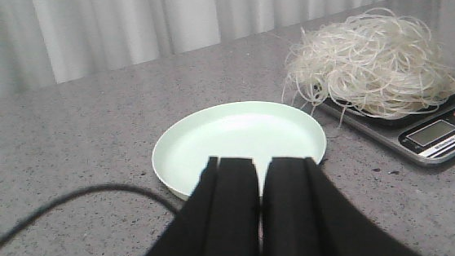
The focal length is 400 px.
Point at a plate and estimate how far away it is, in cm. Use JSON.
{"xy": [259, 130], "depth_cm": 48.2}
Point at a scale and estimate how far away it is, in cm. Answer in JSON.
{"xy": [432, 138], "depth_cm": 40.7}
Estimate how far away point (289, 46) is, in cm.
75.3
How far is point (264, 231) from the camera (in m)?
0.089
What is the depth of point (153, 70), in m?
0.714
